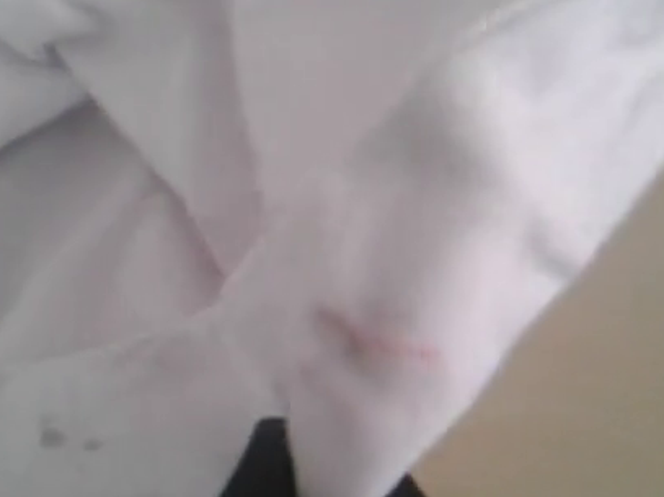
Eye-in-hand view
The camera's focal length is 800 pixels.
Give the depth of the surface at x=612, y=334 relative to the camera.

15.3 centimetres

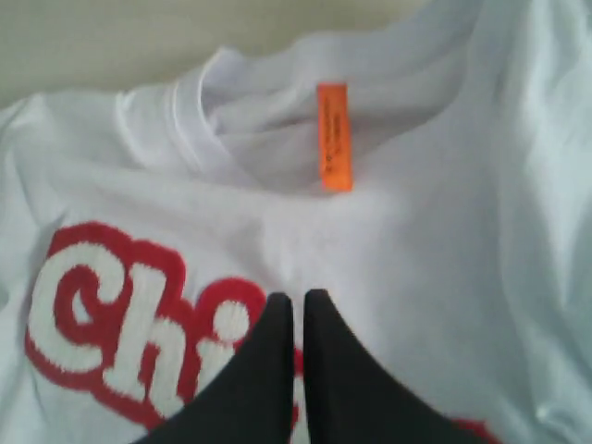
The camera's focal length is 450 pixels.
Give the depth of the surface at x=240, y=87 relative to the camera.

25.9 centimetres

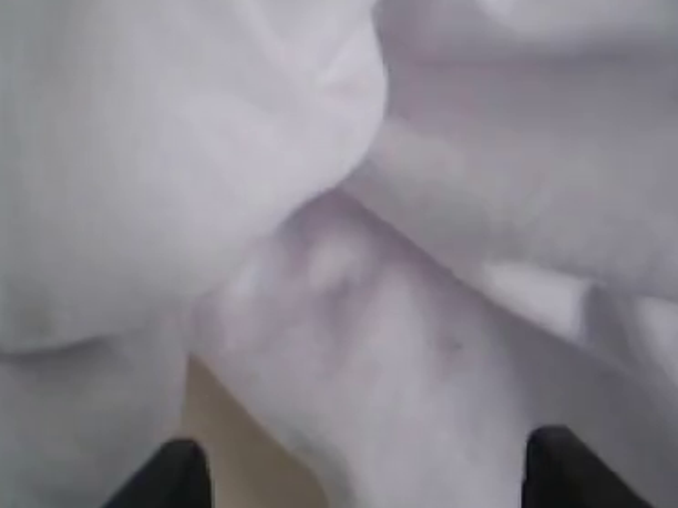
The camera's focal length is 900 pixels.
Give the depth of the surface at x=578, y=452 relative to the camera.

10.9 centimetres

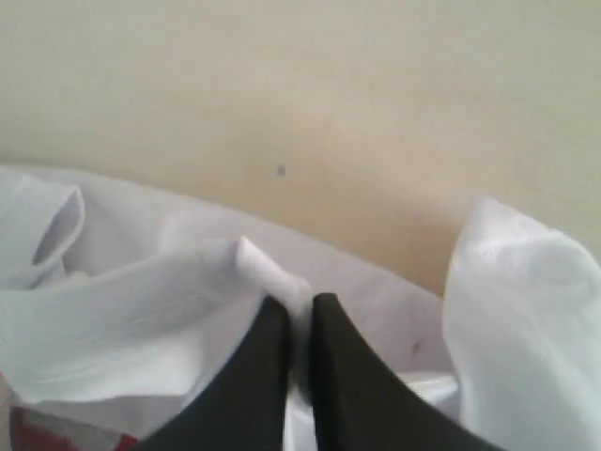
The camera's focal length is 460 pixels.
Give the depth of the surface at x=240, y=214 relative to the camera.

21.7 centimetres

